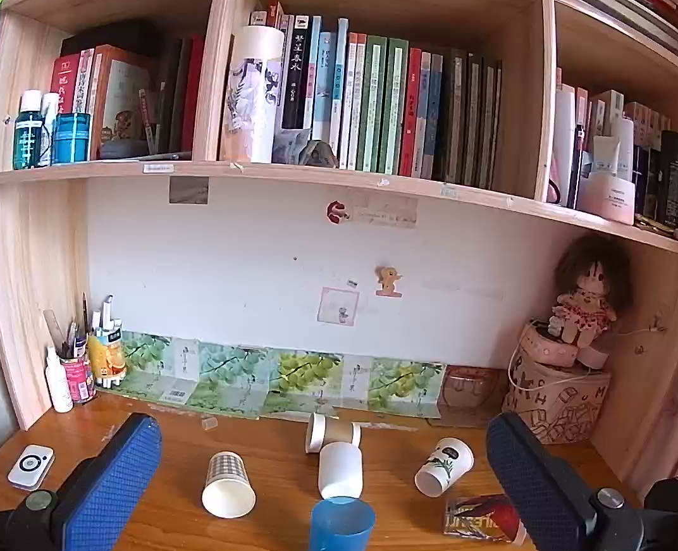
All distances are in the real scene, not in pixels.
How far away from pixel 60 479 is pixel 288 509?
355mm

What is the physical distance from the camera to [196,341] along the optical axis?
2.460 feet

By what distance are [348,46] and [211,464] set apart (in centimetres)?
61.8

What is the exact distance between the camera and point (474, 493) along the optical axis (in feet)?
1.724

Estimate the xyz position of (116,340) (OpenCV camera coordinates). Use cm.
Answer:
(-43.9, 12.2, 67.0)

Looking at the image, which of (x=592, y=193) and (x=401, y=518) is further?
(x=401, y=518)

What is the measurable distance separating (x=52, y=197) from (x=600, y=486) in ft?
3.731

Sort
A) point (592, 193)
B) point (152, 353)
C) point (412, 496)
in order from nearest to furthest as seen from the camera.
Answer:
point (592, 193) < point (412, 496) < point (152, 353)

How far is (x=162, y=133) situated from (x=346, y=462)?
554 mm

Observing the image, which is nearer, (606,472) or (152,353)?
(606,472)

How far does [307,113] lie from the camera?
19.48 inches

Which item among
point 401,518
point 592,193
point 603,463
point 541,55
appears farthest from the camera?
point 603,463

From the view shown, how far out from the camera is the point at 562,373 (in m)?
0.620

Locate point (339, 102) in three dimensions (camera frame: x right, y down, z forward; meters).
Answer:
(0.003, -0.236, 0.495)

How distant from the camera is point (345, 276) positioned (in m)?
0.721

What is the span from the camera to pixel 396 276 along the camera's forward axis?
71.5 cm

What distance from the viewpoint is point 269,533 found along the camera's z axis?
1.371ft

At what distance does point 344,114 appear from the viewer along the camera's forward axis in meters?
0.506

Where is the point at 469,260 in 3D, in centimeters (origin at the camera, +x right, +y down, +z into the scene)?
(24.9, -3.1, 71.3)

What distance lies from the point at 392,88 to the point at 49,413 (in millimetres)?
808

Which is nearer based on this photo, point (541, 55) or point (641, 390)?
point (541, 55)

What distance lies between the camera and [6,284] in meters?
0.455

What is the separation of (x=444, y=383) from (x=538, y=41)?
65.4 cm
